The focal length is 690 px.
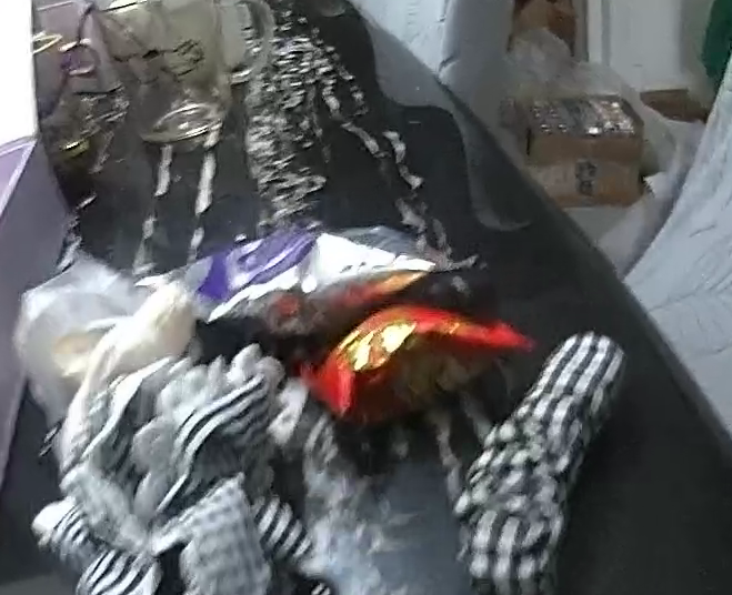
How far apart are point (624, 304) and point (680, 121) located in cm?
182.8

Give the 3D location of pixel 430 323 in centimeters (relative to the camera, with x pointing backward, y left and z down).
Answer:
(-21.0, -2.0, 0.8)

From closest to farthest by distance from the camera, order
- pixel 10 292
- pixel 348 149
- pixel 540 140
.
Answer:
1. pixel 10 292
2. pixel 348 149
3. pixel 540 140

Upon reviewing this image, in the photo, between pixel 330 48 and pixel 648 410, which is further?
pixel 330 48

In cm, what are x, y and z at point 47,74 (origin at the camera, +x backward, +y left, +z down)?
(-50.9, 25.9, -19.8)

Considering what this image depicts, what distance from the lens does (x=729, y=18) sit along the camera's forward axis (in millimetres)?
1667

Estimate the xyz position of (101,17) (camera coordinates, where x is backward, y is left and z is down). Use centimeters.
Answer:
(-42.5, 17.7, -20.4)

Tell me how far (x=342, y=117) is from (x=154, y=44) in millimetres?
136

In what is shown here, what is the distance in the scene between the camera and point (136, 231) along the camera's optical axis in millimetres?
370

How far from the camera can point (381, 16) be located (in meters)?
0.768

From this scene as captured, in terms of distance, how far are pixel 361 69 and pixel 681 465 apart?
17.20 inches

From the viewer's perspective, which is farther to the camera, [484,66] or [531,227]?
[484,66]

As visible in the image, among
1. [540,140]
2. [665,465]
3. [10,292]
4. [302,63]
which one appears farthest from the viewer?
[540,140]

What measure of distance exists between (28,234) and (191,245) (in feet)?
0.285

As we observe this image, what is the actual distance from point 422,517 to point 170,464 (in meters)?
0.080

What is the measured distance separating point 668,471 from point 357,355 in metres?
0.105

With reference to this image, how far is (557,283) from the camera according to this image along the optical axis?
28.0 centimetres

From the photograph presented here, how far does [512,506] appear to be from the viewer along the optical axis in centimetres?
15.7

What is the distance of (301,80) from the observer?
1.771 ft

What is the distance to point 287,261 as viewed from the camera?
0.241m

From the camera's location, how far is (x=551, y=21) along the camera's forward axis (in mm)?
2119

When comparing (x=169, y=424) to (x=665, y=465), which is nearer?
(x=169, y=424)

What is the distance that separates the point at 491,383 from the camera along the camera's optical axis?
23.7 cm
